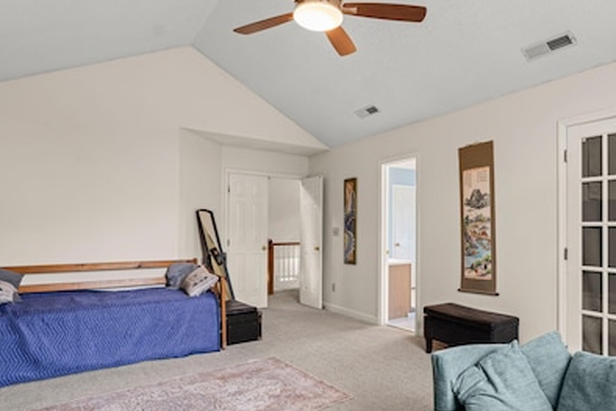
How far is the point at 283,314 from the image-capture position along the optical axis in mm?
6060

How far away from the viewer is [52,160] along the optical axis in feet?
16.8

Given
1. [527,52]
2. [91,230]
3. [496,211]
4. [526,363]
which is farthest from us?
[91,230]

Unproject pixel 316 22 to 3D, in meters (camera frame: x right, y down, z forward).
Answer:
(0.07, -0.99, 2.45)

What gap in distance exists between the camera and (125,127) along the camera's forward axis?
17.6 feet

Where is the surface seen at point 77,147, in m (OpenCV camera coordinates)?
(-2.45, -0.61, 5.20)

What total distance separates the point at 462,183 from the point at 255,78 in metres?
2.83

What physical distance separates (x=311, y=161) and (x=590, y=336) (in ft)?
15.5

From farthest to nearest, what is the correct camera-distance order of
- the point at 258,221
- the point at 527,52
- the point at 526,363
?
1. the point at 258,221
2. the point at 527,52
3. the point at 526,363

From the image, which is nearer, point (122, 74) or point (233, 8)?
point (233, 8)

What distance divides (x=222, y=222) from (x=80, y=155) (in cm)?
193

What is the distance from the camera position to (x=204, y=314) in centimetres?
444

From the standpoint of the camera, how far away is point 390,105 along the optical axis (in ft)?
15.7

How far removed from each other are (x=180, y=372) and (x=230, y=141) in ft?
10.8

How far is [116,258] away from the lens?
17.2 feet

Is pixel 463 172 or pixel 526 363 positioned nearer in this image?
pixel 526 363

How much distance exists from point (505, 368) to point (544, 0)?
7.97 feet

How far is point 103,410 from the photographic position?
9.92 ft

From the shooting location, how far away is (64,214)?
16.8ft

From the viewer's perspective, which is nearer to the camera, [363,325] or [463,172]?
[463,172]

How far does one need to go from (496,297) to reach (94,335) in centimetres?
357

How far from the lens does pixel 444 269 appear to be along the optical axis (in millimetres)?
4444

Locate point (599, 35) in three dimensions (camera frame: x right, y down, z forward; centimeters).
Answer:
(205, -120, 286)
